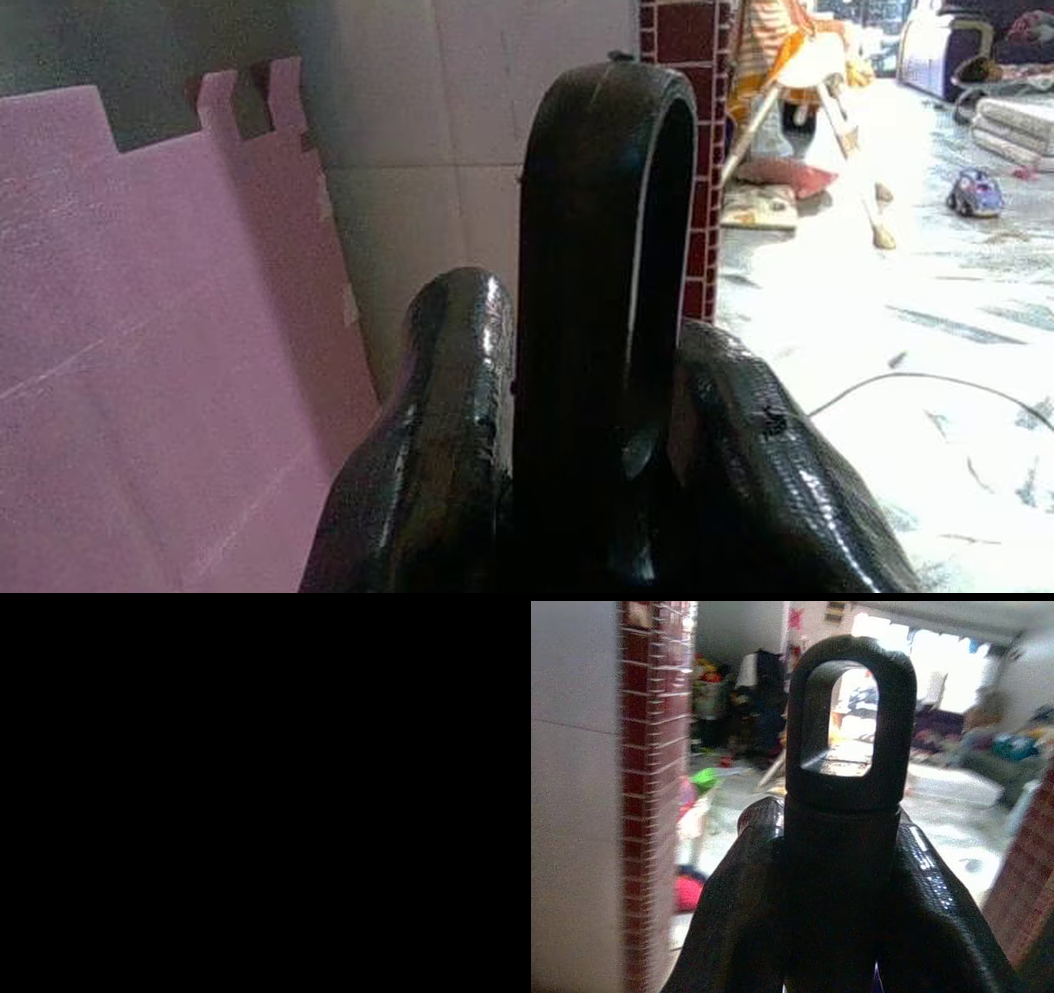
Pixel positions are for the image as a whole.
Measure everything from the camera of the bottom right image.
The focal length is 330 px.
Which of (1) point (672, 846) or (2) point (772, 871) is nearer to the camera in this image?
(2) point (772, 871)

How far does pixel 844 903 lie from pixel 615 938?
2.972 feet

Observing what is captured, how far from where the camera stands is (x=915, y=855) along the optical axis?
6.6 centimetres

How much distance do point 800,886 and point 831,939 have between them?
0.013 m

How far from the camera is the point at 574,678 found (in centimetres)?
57.9

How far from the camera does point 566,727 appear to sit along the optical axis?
0.615 m

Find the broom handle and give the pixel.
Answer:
(850,708)

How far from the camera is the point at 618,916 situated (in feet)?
2.501

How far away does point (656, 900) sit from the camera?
2.513 feet

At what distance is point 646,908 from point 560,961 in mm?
329

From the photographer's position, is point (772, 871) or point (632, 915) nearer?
point (772, 871)

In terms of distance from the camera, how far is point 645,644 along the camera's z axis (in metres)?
0.545

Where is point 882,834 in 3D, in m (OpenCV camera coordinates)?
(0.016, 0.008, 0.060)

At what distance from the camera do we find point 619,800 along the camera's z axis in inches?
25.59

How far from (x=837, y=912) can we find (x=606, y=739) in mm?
661

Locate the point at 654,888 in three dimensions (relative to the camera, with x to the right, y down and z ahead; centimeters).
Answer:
(-30.9, 21.2, 74.4)

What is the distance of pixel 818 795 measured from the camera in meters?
0.060

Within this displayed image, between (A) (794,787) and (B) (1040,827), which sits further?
(B) (1040,827)
